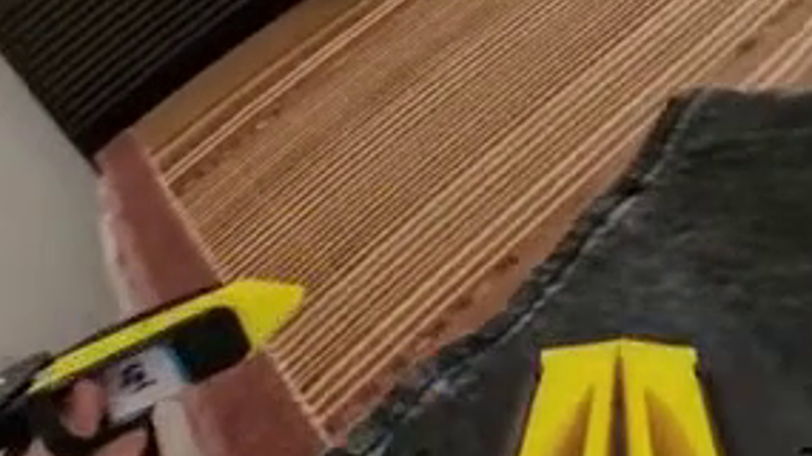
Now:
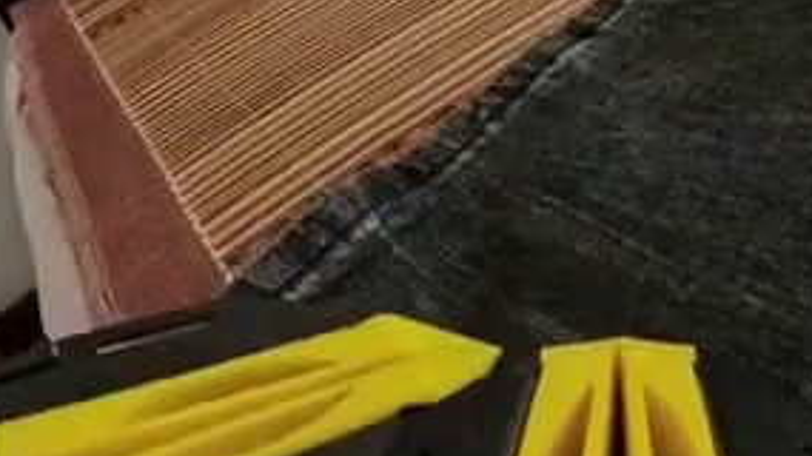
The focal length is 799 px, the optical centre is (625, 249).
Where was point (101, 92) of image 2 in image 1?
[191, 252]
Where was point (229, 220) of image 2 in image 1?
[324, 388]
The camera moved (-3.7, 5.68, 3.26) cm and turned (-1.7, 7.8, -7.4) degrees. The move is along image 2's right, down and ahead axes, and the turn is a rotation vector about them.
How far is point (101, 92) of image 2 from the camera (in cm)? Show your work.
Same point in image 1: (191, 252)
Lens distortion: too large to triangulate
Estimated depth ≈ 57.9 cm
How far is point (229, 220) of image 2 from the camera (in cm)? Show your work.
Same point in image 1: (324, 388)
Lens distortion: too large to triangulate
Estimated depth ≈ 39.8 cm
